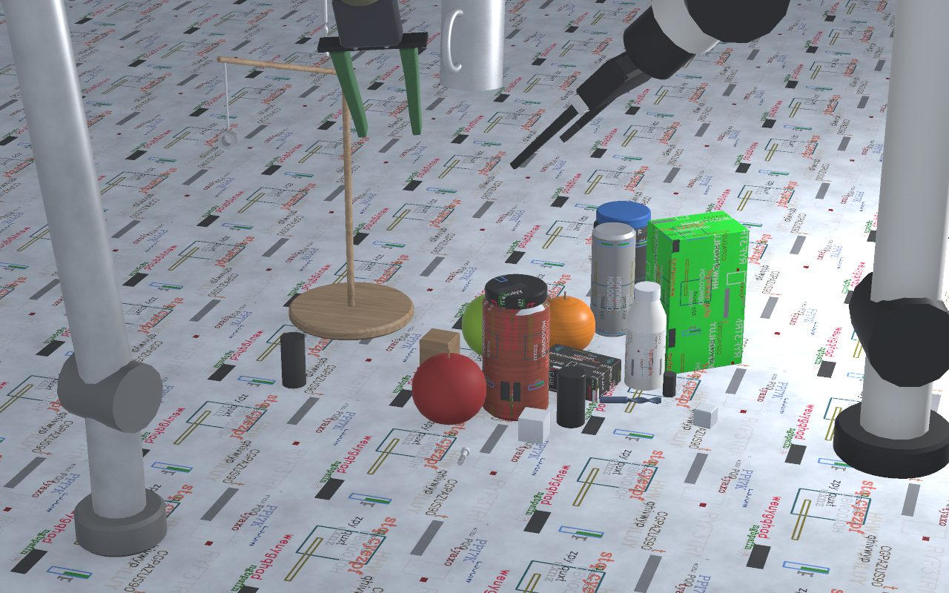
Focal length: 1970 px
Question: The mug near (471, 44) is how far from the camera?
Answer: 2.30 m.

Question: Give the 3D distance separating the mug near (471, 44) and the nut near (224, 142).
Answer: 0.31 m.

Question: what is distance of the bottle near (645, 339) to the camera
Answer: 2.26 m.

Question: The block near (705, 415) is less than 0.99 m from camera, true?
Answer: No.

Question: Where along the depth axis is the nut near (224, 142), counting from the camera?
Answer: 2.26 m.

Question: the depth at pixel (280, 306)?
Answer: 2.51 m.

Question: What's the z-distance of pixel (471, 395) from the camera?
Answer: 2.17 m.

Question: What is the Euclidean distance between the block near (705, 415) and the bottle near (645, 339)?
Answer: 0.12 m.

